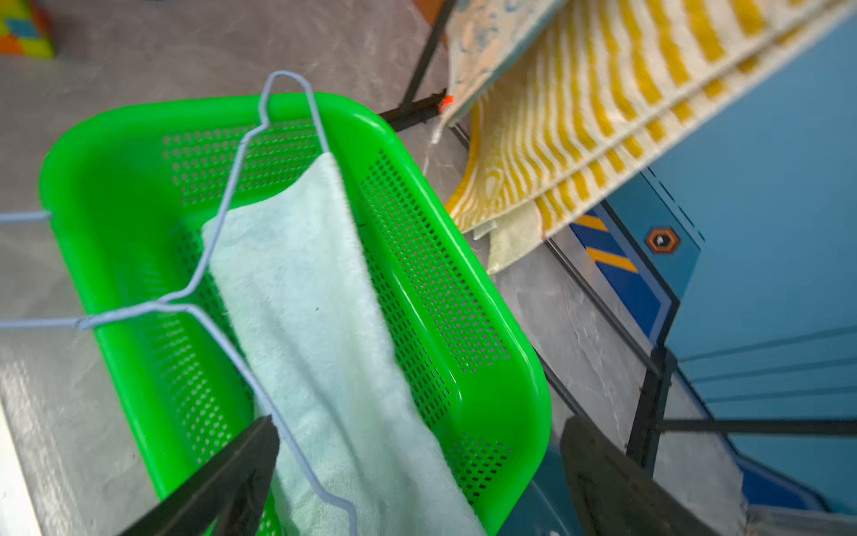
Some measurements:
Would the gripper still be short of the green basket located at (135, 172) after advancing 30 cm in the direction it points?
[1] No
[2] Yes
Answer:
[1] No
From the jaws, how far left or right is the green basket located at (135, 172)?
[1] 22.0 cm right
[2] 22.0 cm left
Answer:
[2] 22.0 cm left
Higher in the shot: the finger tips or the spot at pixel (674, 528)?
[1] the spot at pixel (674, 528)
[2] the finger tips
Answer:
[2] the finger tips
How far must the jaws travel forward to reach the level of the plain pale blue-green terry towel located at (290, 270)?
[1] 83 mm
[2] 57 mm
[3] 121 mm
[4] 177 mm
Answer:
[4] 177 mm
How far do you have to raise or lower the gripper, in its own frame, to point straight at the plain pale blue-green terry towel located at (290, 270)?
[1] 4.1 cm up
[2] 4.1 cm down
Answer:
[2] 4.1 cm down
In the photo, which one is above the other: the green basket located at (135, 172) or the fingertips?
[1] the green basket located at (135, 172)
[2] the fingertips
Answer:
[1] the green basket located at (135, 172)
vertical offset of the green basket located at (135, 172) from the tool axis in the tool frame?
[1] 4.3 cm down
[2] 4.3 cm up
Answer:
[2] 4.3 cm up
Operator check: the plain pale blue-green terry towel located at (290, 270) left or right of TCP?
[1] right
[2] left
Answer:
[2] left
